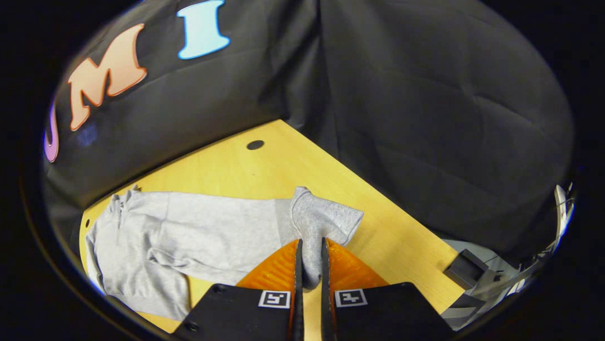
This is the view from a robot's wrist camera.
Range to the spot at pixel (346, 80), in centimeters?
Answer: Approximately 54.1 cm.
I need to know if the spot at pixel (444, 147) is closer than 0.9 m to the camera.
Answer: Yep.
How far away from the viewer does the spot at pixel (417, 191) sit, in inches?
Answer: Approximately 21.0 in.
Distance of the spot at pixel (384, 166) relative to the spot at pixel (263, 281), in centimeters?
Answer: Approximately 61.1 cm.
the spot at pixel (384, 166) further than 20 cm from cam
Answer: Yep.
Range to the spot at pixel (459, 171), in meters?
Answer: Approximately 0.394 m.
